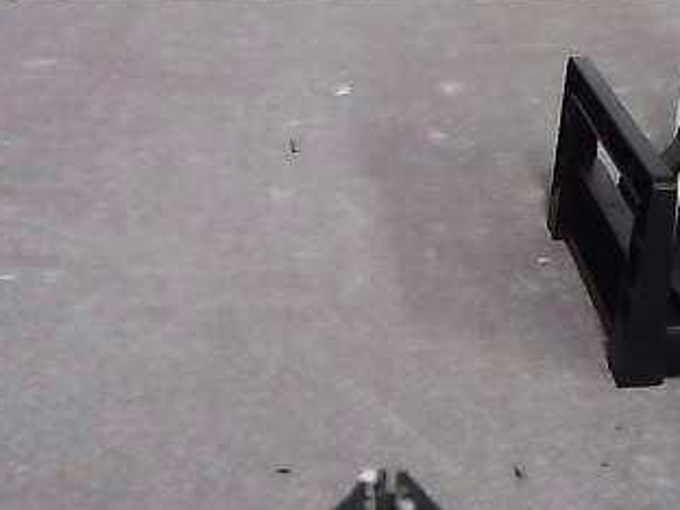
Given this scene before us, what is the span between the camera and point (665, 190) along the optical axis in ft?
0.993

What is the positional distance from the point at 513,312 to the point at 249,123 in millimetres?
212

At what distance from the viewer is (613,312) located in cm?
34.9

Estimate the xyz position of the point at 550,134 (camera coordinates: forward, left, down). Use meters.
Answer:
(0.515, -0.110, -0.063)

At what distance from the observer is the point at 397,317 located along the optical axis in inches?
14.56

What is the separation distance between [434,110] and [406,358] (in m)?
0.226

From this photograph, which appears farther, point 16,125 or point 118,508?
point 16,125

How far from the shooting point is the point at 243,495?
0.291m

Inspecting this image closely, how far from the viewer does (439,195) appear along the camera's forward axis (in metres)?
0.456

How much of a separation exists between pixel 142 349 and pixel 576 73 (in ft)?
0.650

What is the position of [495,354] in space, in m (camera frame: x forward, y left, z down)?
(0.350, -0.056, 0.036)

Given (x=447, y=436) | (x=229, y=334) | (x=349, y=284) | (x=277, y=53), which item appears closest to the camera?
(x=447, y=436)

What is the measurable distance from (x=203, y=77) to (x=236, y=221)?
0.177m

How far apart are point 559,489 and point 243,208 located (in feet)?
0.685

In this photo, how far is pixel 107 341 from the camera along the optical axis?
35.9 cm

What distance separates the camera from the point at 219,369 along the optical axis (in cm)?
34.4

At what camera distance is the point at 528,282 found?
39.1 cm

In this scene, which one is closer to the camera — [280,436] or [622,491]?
[622,491]

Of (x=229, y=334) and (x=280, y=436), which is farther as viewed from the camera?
(x=229, y=334)

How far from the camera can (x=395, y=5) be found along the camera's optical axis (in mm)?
701

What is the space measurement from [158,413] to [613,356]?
6.13 inches

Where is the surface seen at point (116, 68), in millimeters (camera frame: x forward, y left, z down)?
(596, 131, -109)

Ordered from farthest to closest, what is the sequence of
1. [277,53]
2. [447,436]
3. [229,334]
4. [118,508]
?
[277,53] → [229,334] → [447,436] → [118,508]
